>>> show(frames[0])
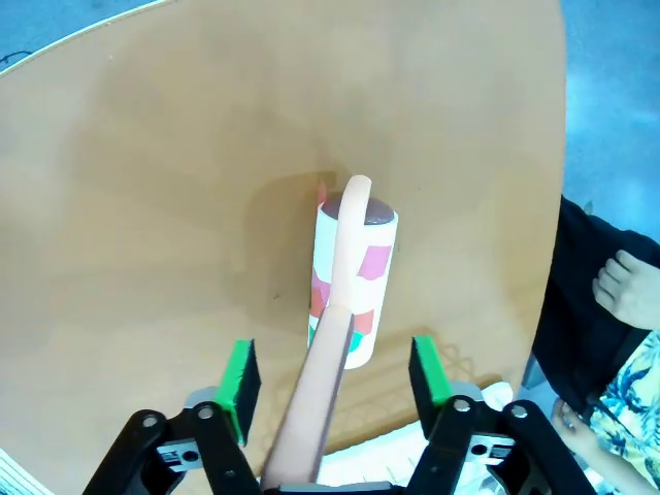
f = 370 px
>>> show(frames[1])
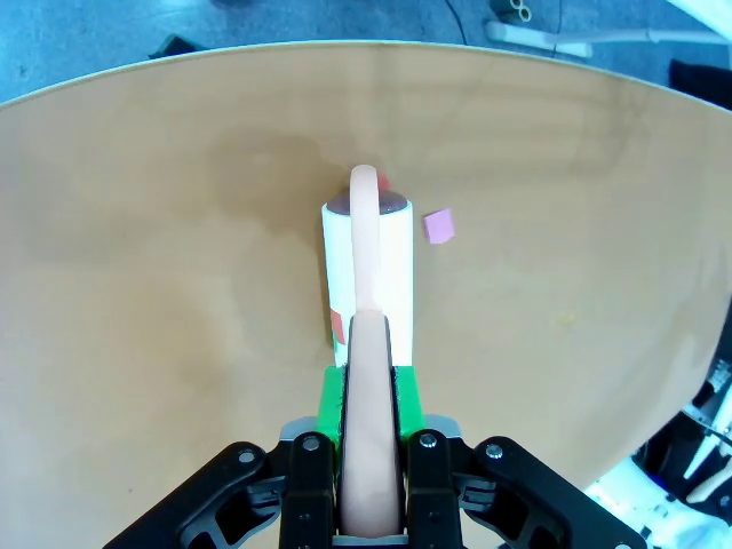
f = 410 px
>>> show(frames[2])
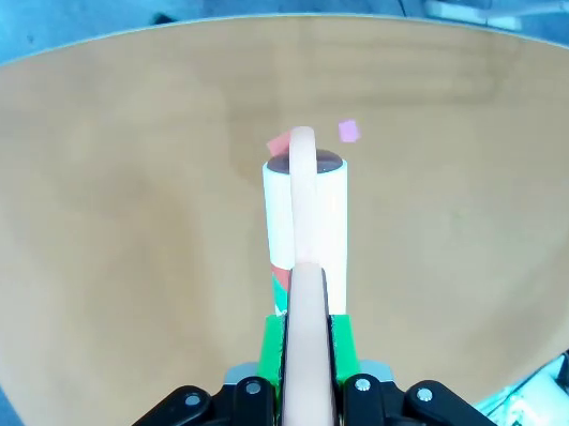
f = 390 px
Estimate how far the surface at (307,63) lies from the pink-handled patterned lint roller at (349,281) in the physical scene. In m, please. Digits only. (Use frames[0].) 0.118
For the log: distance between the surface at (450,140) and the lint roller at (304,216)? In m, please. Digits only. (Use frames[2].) 0.311
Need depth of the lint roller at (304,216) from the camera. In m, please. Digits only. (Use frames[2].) 0.164
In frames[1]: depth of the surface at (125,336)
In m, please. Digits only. 0.202
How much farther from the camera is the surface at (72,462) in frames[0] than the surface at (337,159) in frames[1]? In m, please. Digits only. 0.047
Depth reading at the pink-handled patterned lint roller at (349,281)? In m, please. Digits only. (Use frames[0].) 0.174
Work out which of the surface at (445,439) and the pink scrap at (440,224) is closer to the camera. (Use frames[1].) surface at (445,439)
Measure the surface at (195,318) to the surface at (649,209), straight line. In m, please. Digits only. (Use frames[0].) 2.678
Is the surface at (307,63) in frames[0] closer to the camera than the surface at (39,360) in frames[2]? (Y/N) Y
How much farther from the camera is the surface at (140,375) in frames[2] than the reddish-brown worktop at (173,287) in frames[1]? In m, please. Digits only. 0.168
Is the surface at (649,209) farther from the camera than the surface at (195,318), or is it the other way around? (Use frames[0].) surface at (649,209)
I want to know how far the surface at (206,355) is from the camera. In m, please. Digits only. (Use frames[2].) 0.389
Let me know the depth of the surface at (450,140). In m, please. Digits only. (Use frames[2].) 0.405
